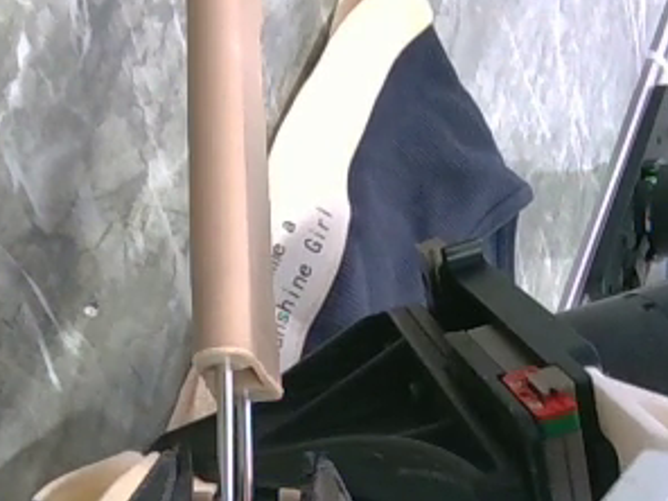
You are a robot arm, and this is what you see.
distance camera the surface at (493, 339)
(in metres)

The surface at (493, 339) sits 0.20 metres from the camera.

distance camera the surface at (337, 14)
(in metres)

The surface at (337, 14) sits 0.33 metres from the camera.

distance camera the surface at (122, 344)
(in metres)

The surface at (122, 344) sits 0.24 metres from the camera.

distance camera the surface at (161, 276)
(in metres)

The surface at (161, 276) sits 0.25 metres from the camera.

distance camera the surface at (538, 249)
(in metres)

The surface at (538, 249) sits 0.49 metres from the camera.

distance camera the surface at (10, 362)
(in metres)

The surface at (10, 362) sits 0.21 metres from the camera.

